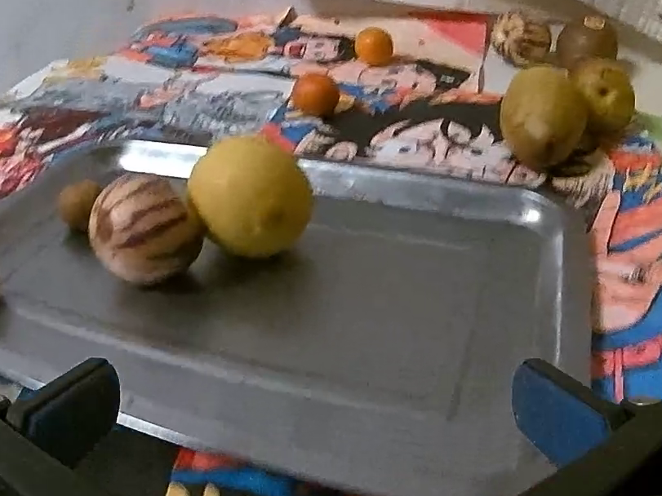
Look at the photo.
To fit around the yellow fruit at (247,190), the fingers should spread 1.9 inches.
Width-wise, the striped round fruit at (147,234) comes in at 1.7 inches.
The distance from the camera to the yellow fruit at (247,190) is 10.0 inches.
